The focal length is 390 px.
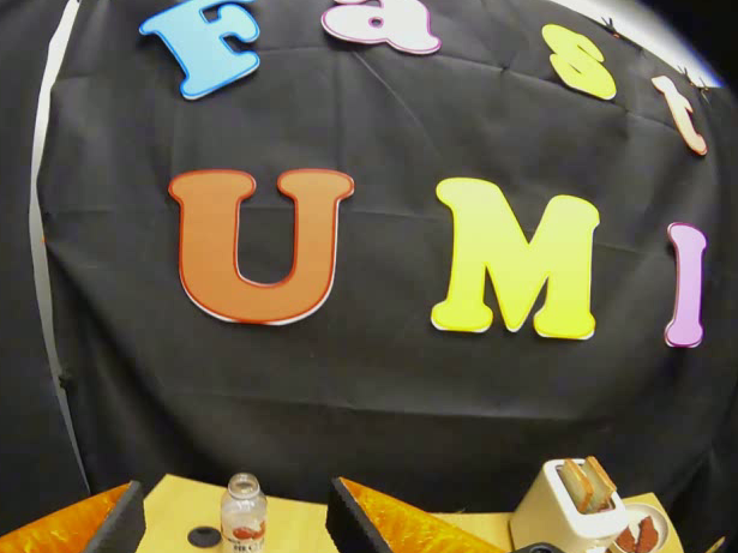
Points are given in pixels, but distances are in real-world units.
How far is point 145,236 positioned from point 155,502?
0.523 meters

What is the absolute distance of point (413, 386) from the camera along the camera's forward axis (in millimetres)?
611

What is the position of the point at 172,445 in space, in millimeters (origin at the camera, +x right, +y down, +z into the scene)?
(-373, 379, 610)

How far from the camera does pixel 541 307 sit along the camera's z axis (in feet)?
2.082

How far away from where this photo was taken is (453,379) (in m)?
0.618

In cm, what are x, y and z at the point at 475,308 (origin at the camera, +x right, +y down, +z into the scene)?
(18.2, 5.5, 63.0)

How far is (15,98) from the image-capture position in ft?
1.391

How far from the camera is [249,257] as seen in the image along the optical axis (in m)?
0.620

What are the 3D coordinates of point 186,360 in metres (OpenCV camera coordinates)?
(-0.315, 0.165, 0.597)

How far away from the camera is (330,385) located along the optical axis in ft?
1.983

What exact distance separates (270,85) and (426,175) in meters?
0.331

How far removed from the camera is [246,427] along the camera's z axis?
0.587 metres

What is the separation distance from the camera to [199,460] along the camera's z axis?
1.958 feet

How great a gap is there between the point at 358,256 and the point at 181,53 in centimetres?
57.0

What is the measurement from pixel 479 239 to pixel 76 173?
2.431 ft

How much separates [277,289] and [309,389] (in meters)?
0.196

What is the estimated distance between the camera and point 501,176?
639mm

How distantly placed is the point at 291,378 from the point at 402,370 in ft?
0.615
